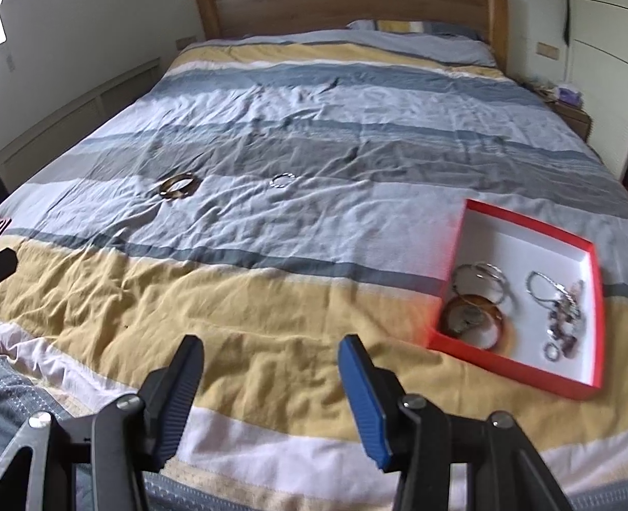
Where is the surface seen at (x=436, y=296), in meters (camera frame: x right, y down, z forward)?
(0.136, 0.044, 0.328)

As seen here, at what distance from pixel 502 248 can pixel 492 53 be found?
1687 mm

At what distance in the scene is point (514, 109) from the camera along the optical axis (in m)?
0.771

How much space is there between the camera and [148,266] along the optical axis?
377 mm

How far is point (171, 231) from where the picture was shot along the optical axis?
0.430 metres

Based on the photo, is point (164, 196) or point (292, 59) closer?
point (164, 196)

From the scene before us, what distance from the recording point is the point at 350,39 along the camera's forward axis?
126.8cm

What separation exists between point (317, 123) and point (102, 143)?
2.088 ft

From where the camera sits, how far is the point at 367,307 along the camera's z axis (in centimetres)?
32.1

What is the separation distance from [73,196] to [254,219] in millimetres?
460

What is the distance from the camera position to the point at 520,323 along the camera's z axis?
29.1 centimetres

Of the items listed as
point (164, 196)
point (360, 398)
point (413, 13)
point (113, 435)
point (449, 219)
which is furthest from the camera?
point (413, 13)

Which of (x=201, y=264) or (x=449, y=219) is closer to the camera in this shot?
(x=201, y=264)

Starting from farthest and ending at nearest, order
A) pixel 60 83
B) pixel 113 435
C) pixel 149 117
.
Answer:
pixel 60 83 > pixel 149 117 > pixel 113 435

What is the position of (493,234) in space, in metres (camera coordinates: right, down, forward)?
(0.246, -0.028, 0.377)

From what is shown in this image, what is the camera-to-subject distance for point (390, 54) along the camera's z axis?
120.6cm

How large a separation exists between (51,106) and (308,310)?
173.2 centimetres

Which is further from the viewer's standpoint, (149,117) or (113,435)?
(149,117)

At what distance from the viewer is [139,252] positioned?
1.322 ft

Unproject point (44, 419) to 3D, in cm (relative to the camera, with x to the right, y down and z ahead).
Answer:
(-6.9, 4.4, 5.1)

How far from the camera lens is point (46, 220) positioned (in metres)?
0.477

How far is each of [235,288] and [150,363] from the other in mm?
126

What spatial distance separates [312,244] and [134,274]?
237 millimetres
